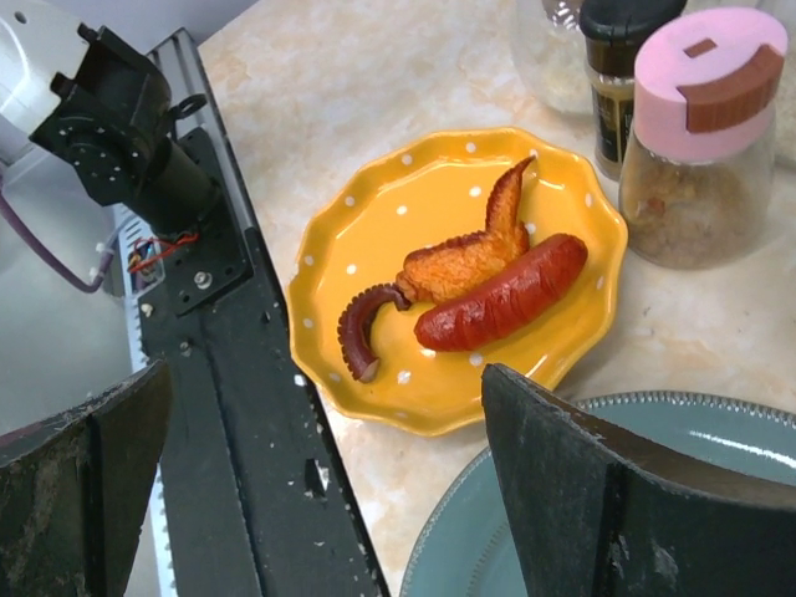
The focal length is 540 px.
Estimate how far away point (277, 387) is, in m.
0.344
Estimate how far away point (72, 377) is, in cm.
43.6
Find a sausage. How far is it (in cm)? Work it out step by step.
Location: (473, 320)
Endpoints: (428, 347), (586, 251)
Size in pixels = √((586 - 428)² + (347 - 251)²) = 185 px
True size ≈ 9.1 cm
Distance from the camera = focal length · true size / size in pixels = 540 · 9.1 / 185 = 26.6 cm
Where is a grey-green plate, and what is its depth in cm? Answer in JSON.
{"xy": [751, 438], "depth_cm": 21.0}
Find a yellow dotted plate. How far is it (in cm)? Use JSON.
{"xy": [411, 202], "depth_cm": 35.3}
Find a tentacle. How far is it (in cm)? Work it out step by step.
Location: (360, 314)
Endpoints: (347, 366), (389, 284)
Size in pixels = √((389 - 347)² + (366 - 284)²) = 92 px
True size ≈ 5.5 cm
Distance from the camera = focal length · true size / size in pixels = 540 · 5.5 / 92 = 32.3 cm
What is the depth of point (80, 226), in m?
0.536
